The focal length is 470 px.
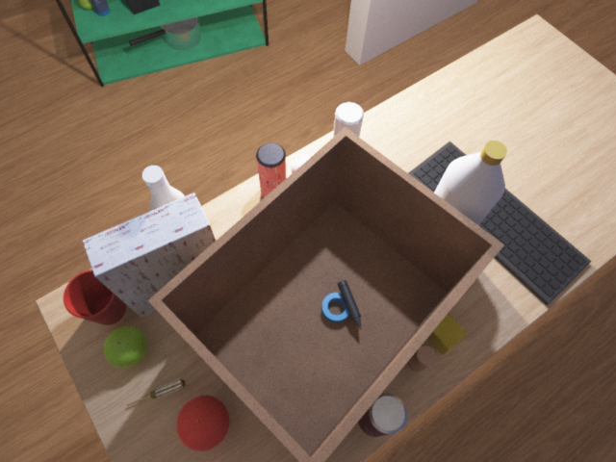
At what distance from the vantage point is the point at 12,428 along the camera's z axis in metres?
1.448

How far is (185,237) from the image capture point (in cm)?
66.5

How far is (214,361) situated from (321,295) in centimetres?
30.7

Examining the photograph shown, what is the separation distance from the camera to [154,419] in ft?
2.480

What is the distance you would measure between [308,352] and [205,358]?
10.28 inches

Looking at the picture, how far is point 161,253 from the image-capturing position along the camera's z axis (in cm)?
67.0

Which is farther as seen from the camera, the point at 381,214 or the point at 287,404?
the point at 381,214

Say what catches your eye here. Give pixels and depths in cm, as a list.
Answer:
- marker (349, 302): 80.9 cm
- screwdriver (164, 390): 76.3 cm
- block (447, 334): 78.5 cm
- can (384, 416): 64.3 cm

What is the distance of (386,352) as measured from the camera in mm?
810

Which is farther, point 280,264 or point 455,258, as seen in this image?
point 280,264

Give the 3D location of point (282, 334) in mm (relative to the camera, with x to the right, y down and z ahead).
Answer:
(-45, 182, 819)

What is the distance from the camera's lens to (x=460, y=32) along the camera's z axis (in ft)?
7.389

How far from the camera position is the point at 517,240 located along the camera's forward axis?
0.895m

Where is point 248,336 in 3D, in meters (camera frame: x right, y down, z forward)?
(-0.104, 0.185, 0.816)

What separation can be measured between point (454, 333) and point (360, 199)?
0.282 m

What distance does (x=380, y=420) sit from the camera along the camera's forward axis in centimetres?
64.1

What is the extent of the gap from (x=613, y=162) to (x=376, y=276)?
582mm

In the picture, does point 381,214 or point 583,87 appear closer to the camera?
point 381,214
